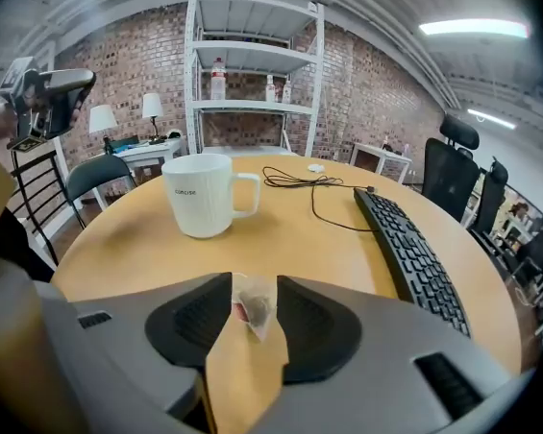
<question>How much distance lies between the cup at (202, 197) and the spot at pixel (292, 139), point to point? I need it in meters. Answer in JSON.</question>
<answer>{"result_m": 1.71}</answer>
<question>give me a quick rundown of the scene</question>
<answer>A gripper is over a round wooden table holding a white mug, a black keyboard and a dark cable, with a small pale item between the jaws. Behind it are a metal shelf with a few bottles, two lamps and a brick wall. Black office chairs are off to the right.</answer>
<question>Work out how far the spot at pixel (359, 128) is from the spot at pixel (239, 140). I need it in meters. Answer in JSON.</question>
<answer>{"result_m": 1.66}</answer>
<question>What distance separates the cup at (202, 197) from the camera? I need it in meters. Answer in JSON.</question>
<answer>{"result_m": 0.14}</answer>
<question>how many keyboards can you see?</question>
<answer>There is one keyboard.</answer>
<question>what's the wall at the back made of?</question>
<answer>Exposed brick</answer>
